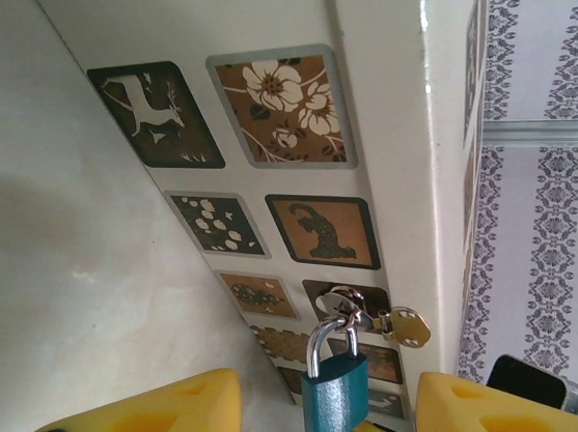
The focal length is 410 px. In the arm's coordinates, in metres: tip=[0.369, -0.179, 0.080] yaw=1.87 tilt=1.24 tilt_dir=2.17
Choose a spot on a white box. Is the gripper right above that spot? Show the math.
White box: pixel (400, 146)
Going straight down, the gripper lands at: (117, 348)
Gap right in the picture ≈ 0.002 m
Gap up in the picture ≈ 0.055 m
Picture right, in the arm's axes = (cos(yaw), sin(yaw)) = (cos(1.87), sin(1.87)) = (-0.295, 0.956)
Picture up, in the arm's axes = (-sin(yaw), cos(yaw)) = (-0.956, -0.295)
Move = gap right × picture right + gap up × picture up = 0.002 × (-0.295, 0.956) + 0.055 × (-0.956, -0.295) = (-0.053, -0.014) m
Target = tip + move = (0.369, -0.179) + (-0.053, -0.014) = (0.316, -0.193) m
Length of the move = √((-0.053)² + (-0.014)²) = 0.055 m
Lined up (within 0.02 m)? 0.055 ≥ 0.02, so no
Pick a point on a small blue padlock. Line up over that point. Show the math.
Small blue padlock: pixel (335, 396)
Going straight down, the gripper lands at: (117, 348)
Gap right in the picture ≈ 0.036 m
Gap up in the picture ≈ -0.024 m
Picture right, in the arm's axes = (cos(yaw), sin(yaw)) = (cos(1.87), sin(1.87)) = (-0.295, 0.956)
Picture up, in the arm's axes = (-sin(yaw), cos(yaw)) = (-0.956, -0.295)
Move = gap right × picture right + gap up × picture up = 0.036 × (-0.295, 0.956) + (-0.024) × (-0.956, -0.295) = (0.012, 0.041) m
Target = tip + move = (0.369, -0.179) + (0.012, 0.041) = (0.381, -0.138) m
Length of the move = √(0.012² + 0.041²) = 0.043 m
Lined up before the move (within 0.02 m)? 0.043 ≥ 0.02, so no
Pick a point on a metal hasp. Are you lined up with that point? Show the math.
Metal hasp: pixel (353, 304)
Going straight down, the gripper lands at: (117, 348)
Gap right in the picture ≈ 0.039 m
Gap up in the picture ≈ 0.008 m
Picture right, in the arm's axes = (cos(yaw), sin(yaw)) = (cos(1.87), sin(1.87)) = (-0.295, 0.956)
Picture up, in the arm's axes = (-sin(yaw), cos(yaw)) = (-0.956, -0.295)
Move = gap right × picture right + gap up × picture up = 0.039 × (-0.295, 0.956) + 0.008 × (-0.956, -0.295) = (-0.019, 0.035) m
Target = tip + move = (0.369, -0.179) + (-0.019, 0.035) = (0.350, -0.144) m
Length of the move = √((-0.019)² + 0.035²) = 0.040 m
Lined up (within 0.02 m)? 0.040 ≥ 0.02, so no
